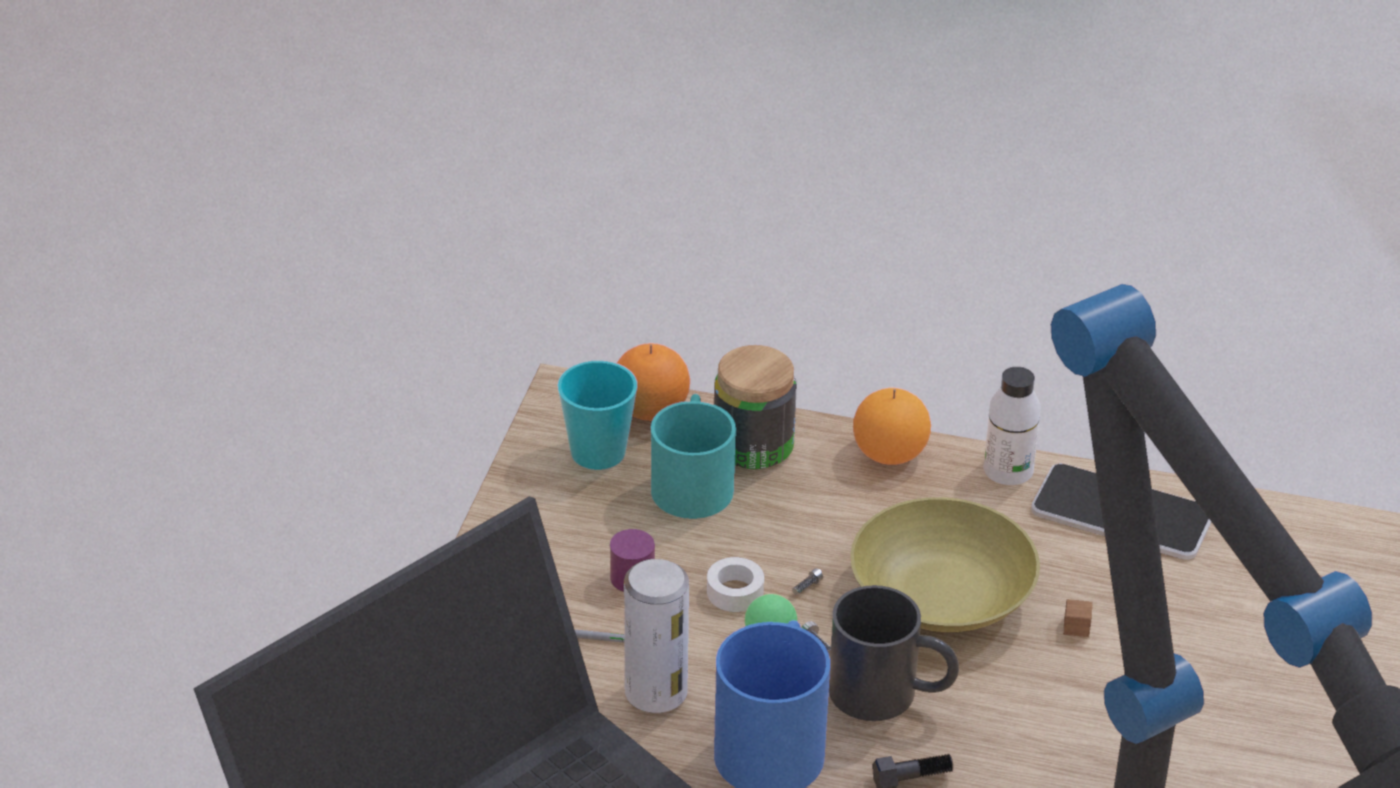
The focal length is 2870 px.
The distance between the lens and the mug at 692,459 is 8.4 feet.
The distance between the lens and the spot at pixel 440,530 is 12.5 feet.
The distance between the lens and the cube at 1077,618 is 8.1 feet.
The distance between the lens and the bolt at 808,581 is 8.3 feet.
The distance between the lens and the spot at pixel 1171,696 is 7.1 feet.
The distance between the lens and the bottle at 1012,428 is 8.5 feet.
